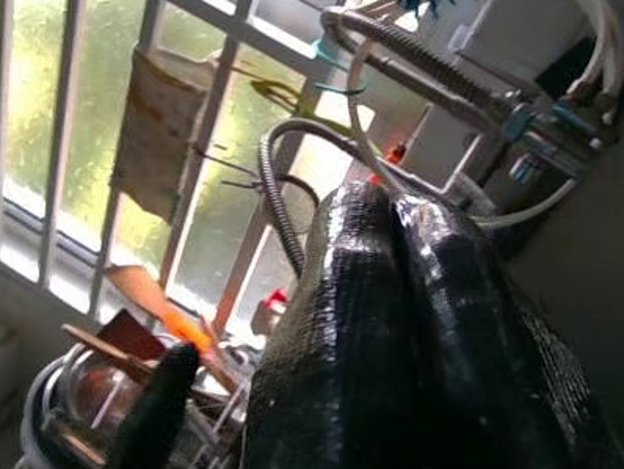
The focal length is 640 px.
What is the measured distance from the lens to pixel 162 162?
2.660 ft

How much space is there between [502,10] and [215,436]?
0.60 m

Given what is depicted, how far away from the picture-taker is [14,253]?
3.608ft

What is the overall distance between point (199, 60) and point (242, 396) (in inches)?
18.13

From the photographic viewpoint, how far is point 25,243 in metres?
1.12

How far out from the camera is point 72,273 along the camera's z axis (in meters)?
1.09

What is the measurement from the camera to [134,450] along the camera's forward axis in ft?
0.89

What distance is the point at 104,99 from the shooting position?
872 millimetres

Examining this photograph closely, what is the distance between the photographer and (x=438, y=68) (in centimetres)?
37.8

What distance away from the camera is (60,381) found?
904mm

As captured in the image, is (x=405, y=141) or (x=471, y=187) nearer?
(x=471, y=187)

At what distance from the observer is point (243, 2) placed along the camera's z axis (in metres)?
0.65

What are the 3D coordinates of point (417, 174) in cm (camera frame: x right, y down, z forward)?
(11.1, -6.4, 64.6)

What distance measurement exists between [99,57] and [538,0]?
586 millimetres

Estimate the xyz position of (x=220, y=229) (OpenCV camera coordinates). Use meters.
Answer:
(-0.131, -0.009, 0.894)

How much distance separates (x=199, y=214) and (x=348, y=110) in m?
0.37

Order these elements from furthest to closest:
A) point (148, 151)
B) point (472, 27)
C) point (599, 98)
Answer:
point (148, 151)
point (472, 27)
point (599, 98)

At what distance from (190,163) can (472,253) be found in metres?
0.75

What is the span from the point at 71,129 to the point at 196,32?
31.2 centimetres

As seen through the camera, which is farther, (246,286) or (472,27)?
(246,286)

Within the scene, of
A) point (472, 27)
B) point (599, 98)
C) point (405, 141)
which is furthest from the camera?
point (405, 141)

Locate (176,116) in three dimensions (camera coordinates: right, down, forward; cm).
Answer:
(-16.7, -14.6, 75.8)
